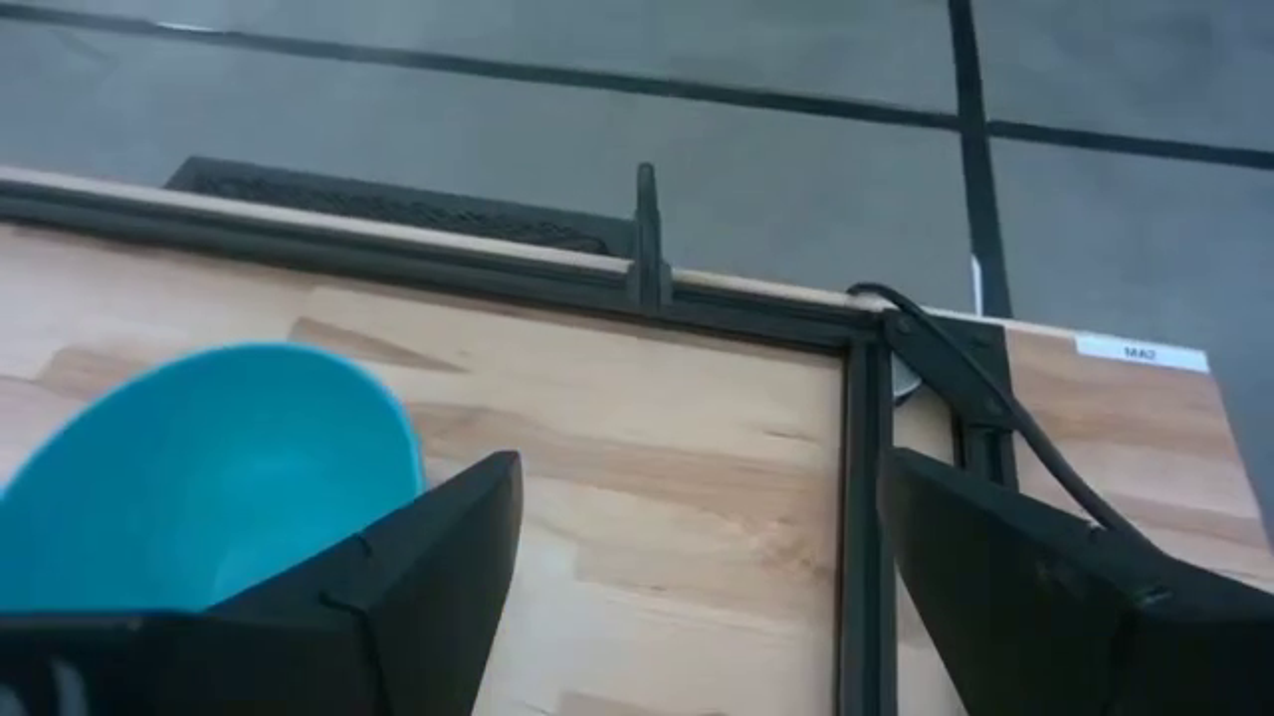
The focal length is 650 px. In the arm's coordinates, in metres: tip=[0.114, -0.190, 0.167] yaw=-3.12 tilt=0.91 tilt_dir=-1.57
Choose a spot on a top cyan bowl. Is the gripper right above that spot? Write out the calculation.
Top cyan bowl: at (241, 458)
Spot straight below the gripper: (656, 644)
Offset right in the picture ~ -0.180 m
Offset up in the picture ~ 0.068 m
Picture right, in the arm's axes = (cos(yaw), sin(yaw)) = (cos(-3.12), sin(-3.12)) = (-1.000, -0.022)
Picture up, in the arm's axes = (-sin(yaw), cos(yaw)) = (0.022, -1.000)
Move = offset right * picture right + offset up * picture up = -0.180 * (-1.000, -0.022) + 0.068 * (0.022, -1.000) = (0.181, -0.064) m
Goal = tip + move = (0.114, -0.190) + (0.181, -0.064) = (0.295, -0.254) m
Length of the move = sqrt(0.181**2 + (-0.064)**2) = 0.192 m
Lined up (within 0.02 m)? 0.192 >= 0.02, so no
